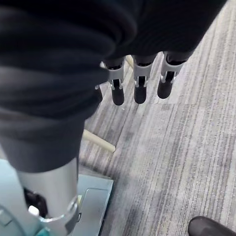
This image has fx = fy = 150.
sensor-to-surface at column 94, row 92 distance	64 millimetres
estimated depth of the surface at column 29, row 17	41 millimetres
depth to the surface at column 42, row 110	53 millimetres
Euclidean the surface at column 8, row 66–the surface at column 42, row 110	16 millimetres
